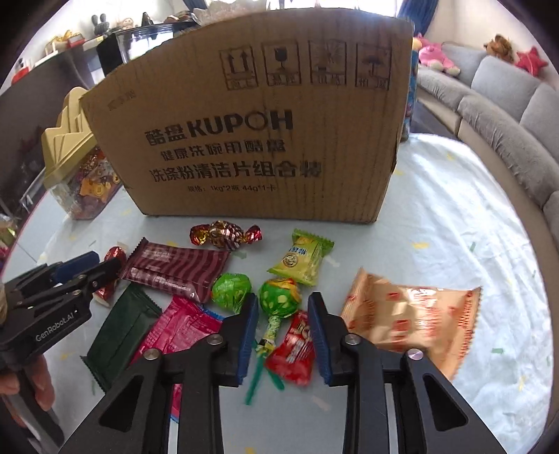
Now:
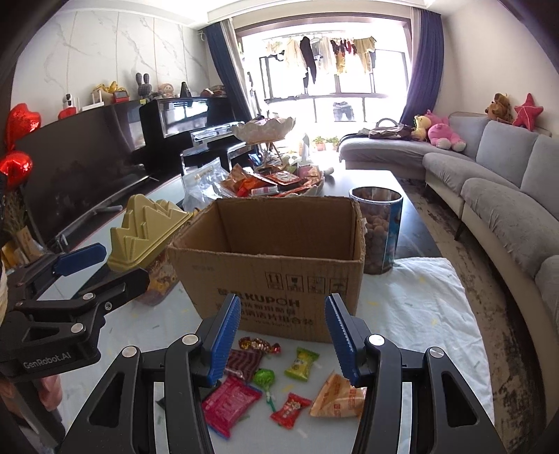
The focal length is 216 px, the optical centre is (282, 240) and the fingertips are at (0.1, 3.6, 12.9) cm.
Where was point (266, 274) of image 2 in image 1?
[222, 56]
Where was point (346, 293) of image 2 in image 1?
[389, 87]
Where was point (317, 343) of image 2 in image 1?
[328, 224]
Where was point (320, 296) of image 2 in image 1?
[336, 93]
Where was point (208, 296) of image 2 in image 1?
[138, 161]
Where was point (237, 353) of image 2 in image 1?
[187, 254]
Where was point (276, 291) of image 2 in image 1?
[244, 95]
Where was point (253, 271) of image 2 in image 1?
[198, 60]
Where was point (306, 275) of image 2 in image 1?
[305, 37]
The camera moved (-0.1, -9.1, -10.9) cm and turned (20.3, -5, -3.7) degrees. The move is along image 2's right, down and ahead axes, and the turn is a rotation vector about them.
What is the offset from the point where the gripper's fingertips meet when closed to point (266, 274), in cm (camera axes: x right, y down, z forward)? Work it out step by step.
In image 1: (222, 56)
Lens distortion: too large to triangulate
Depth ≈ 20.9 cm
Right of the camera = (x − centre x) × depth / focal length = (266 − 282) × 20.9 / 216 = -1.5 cm
Down from the camera = (y − centre y) × depth / focal length = (274 − 240) × 20.9 / 216 = 3.3 cm
Offset = (right, down, depth) − fingertips = (-1.5, 3.3, 20.9) − (0.1, 3.6, 12.9) = (-1.6, -0.3, 8.0) cm
Is that point where the fingertips would close? no
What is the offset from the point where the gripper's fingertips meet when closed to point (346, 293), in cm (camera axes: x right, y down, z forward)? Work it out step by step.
In image 1: (389, 87)
Lens distortion: too large to triangulate
Depth ≈ 19.8 cm
Right of the camera ≈ 6.2 cm
Down from the camera ≈ 5.1 cm
Offset = (right, down, depth) − fingertips = (6.2, 5.1, 19.8) − (0.1, 3.6, 12.9) = (6.1, 1.5, 6.9) cm
Is that point where the fingertips would close? no
